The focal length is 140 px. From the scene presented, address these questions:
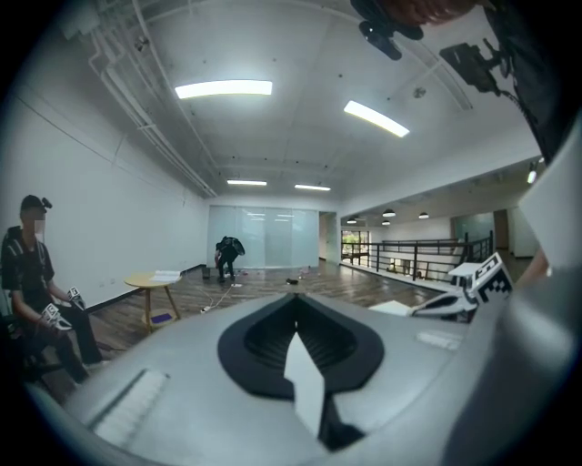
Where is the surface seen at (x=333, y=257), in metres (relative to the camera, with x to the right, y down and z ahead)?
(1.632, 1.059, 5.203)

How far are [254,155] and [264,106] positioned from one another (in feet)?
5.278

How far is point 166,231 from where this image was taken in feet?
7.830

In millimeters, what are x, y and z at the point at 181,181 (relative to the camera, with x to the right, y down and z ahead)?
(-2702, -1192, 2766)

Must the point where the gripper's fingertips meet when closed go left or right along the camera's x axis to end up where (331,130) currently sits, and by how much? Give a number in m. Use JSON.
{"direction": "right", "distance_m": 0.872}

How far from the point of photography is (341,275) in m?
3.589

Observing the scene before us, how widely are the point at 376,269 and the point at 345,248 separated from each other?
1547mm

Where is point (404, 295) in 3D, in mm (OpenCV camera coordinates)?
(2066, 1200, 1977)

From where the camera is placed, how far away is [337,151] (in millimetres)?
3302

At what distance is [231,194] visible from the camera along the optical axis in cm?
437.5

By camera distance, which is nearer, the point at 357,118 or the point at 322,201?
the point at 357,118

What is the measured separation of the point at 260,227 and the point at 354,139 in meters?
3.679

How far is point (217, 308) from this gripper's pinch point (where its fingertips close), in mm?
2229

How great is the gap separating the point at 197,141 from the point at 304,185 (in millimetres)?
2960

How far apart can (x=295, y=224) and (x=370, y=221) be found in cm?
279.5

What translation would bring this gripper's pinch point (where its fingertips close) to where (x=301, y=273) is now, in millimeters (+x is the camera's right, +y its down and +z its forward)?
(281, 1204, 3762)

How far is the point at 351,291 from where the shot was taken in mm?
2441

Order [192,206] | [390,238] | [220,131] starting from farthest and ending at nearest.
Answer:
[390,238] → [192,206] → [220,131]

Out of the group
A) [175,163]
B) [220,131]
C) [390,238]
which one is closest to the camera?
[175,163]

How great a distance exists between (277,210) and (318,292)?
119.01 inches

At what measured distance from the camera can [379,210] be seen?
432.3 cm

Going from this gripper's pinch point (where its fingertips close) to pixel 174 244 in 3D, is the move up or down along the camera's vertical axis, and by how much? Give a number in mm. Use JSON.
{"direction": "down", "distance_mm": 283}

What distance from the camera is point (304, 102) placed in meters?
1.920

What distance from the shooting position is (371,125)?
2.258 meters

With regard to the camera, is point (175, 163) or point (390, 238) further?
point (390, 238)

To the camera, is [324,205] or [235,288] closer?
[235,288]

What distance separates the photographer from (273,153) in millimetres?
3450
